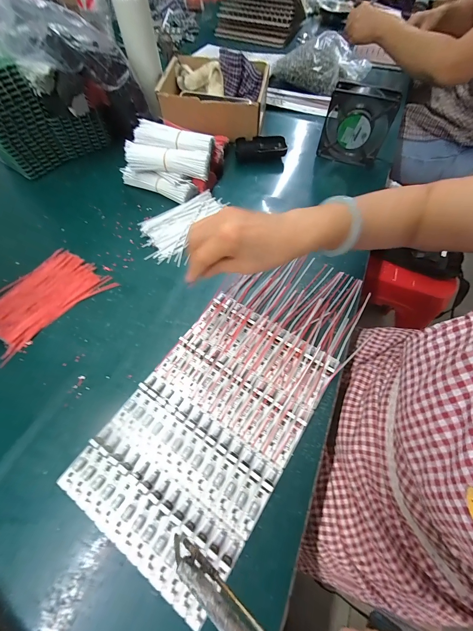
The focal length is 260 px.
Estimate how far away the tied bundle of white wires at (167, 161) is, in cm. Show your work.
Edge pixels: (124, 154), (209, 167)
Real span ~ 15.9 cm
Span in the image = sqrt((209 - 124)**2 + (167 - 154)**2) = 86 px
Depth = focal length * real span / span in the image = 260 * 15.9 / 86 = 48.1 cm
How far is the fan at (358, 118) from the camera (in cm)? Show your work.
Edge pixels: (370, 85), (349, 163)
Real span ~ 16.0 cm
Span in the image = sqrt((370 - 349)**2 + (163 - 85)**2) = 81 px
Depth = focal length * real span / span in the image = 260 * 16.0 / 81 = 51.4 cm
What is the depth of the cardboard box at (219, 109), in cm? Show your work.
Edge pixels: (155, 91), (267, 91)
Real span ~ 24.5 cm
Span in the image = 267 - 155 = 112 px
Depth = focal length * real span / span in the image = 260 * 24.5 / 112 = 56.9 cm
